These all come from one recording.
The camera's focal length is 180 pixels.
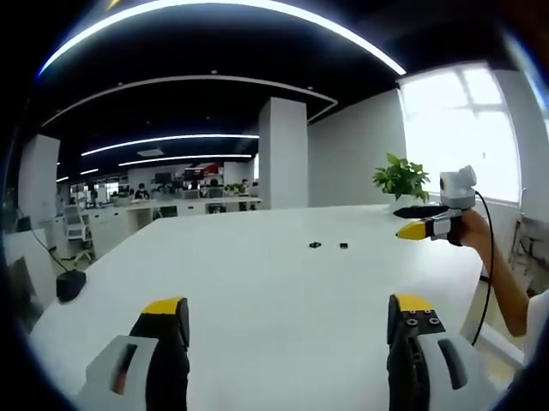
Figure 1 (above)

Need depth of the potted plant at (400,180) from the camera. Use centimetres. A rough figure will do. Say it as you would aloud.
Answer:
eighty-four centimetres
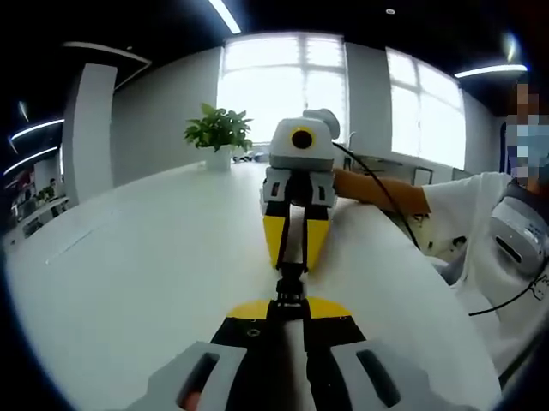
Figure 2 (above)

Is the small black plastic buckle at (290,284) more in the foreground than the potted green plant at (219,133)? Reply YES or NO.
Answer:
YES
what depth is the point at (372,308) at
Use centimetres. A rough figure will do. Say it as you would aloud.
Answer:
twelve centimetres
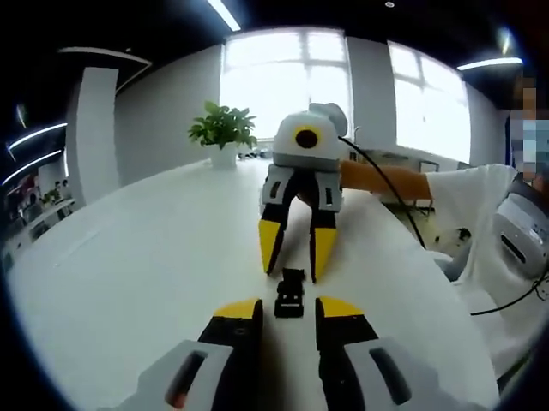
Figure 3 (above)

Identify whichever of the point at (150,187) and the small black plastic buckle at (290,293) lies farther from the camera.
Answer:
the point at (150,187)
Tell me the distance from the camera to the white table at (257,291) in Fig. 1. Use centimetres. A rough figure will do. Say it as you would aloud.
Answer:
twenty-five centimetres
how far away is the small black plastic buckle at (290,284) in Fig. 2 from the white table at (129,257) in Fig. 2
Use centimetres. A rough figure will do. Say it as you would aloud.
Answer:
twenty-one centimetres
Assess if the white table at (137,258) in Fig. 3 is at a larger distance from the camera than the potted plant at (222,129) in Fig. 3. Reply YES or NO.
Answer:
NO
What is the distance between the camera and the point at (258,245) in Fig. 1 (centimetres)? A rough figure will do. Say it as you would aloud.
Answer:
forty-seven centimetres
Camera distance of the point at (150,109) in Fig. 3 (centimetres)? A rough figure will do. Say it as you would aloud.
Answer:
two hundred centimetres
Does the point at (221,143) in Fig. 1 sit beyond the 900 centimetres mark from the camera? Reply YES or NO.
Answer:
NO
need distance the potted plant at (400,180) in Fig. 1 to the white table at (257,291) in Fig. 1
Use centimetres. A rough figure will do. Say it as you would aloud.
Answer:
ninety-six centimetres
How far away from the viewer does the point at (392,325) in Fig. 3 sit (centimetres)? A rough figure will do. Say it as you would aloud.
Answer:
ten centimetres
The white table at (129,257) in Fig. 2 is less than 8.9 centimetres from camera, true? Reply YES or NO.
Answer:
NO
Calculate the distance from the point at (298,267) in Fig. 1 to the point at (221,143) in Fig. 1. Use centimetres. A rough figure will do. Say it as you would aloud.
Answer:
five hundred fifty-eight centimetres
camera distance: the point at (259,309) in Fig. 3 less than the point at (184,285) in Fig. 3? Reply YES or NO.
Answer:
YES
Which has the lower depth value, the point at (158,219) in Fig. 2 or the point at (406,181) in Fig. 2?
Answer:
the point at (158,219) in Fig. 2
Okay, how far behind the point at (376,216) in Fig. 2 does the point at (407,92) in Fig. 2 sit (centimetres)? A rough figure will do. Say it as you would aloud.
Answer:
one hundred thirty-four centimetres
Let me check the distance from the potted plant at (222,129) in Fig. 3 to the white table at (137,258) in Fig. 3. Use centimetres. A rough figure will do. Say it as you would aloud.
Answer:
seventy-eight centimetres
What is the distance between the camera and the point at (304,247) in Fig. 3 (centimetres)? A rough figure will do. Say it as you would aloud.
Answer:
twenty-one centimetres
